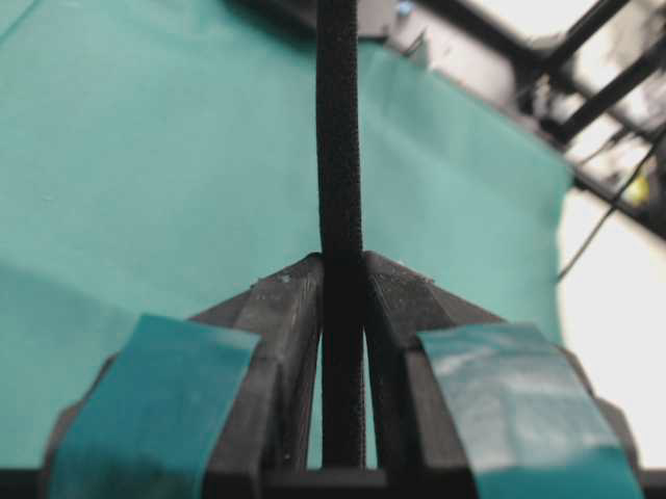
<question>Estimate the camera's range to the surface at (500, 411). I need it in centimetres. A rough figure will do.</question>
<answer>Its depth is about 7 centimetres.</answer>
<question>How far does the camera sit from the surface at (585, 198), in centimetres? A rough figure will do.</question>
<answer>About 67 centimetres.</answer>
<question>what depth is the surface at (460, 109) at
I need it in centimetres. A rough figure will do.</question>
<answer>61 centimetres, roughly.</answer>
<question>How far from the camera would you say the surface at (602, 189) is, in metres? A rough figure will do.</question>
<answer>0.67 metres from the camera.</answer>
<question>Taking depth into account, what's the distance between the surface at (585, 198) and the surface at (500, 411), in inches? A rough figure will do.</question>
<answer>Close to 26 inches.</answer>
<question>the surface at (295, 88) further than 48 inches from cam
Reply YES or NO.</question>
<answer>NO</answer>
